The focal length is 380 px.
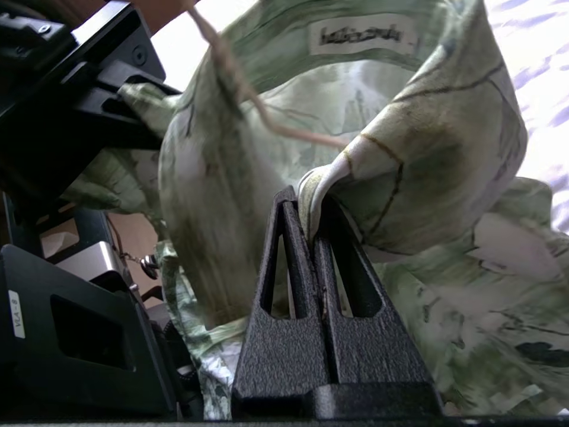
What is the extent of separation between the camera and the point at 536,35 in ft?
1.55

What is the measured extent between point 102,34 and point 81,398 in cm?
29.1

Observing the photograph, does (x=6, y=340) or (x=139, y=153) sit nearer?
(x=139, y=153)

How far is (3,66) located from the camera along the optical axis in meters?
0.20

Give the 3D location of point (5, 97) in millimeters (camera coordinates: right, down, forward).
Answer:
(-144, -60, 190)

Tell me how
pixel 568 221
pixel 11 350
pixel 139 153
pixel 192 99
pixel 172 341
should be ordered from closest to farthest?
1. pixel 192 99
2. pixel 139 153
3. pixel 11 350
4. pixel 568 221
5. pixel 172 341

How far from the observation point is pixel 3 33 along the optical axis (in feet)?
0.67

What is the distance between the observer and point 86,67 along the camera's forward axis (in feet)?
0.67

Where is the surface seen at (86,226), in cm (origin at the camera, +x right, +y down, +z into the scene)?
(-32.0, 2.2, 60.5)

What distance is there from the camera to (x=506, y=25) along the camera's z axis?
495mm

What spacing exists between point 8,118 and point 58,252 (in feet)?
1.54

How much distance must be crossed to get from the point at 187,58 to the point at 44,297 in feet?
1.58

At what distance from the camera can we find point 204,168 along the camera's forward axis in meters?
0.15

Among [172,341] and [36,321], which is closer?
[36,321]

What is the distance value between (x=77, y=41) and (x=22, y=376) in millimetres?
235

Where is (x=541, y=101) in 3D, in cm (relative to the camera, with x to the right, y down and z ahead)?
(29.8, -13.0, 44.4)

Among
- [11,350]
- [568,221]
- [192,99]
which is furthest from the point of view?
[568,221]

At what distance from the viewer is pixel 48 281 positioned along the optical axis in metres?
0.36

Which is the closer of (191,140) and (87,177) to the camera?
(191,140)

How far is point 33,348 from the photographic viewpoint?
11.48 inches

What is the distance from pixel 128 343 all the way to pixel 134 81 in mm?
370

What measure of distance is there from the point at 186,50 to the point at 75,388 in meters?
0.56

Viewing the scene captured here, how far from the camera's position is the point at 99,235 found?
1.932 feet
